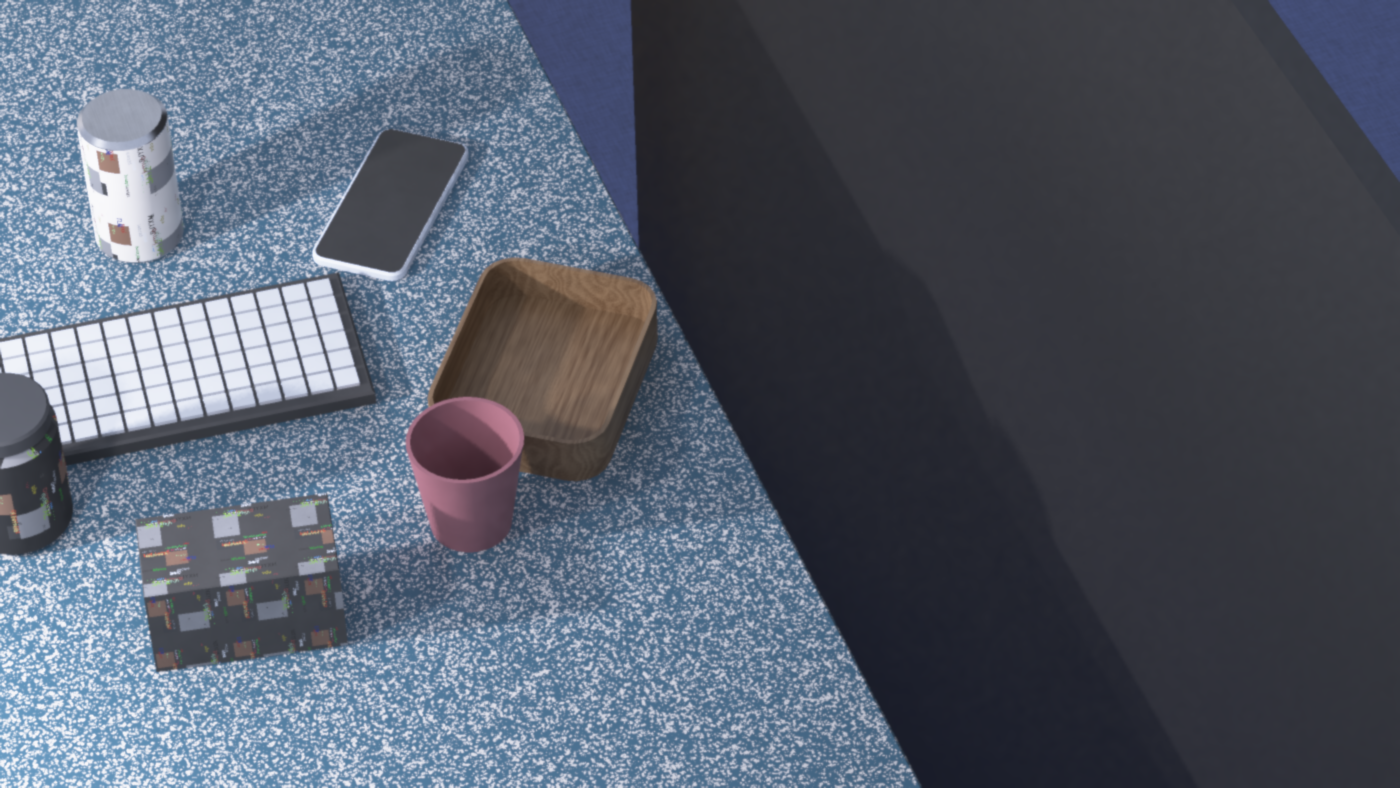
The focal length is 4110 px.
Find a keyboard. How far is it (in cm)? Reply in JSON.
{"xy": [197, 367], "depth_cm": 296.6}
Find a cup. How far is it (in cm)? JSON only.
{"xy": [467, 470], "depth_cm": 288.4}
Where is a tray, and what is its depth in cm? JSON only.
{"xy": [554, 359], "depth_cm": 298.6}
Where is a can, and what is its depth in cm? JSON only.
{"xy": [130, 175], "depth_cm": 299.8}
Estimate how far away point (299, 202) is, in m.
3.110
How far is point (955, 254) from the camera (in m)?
3.010
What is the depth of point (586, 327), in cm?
300.9
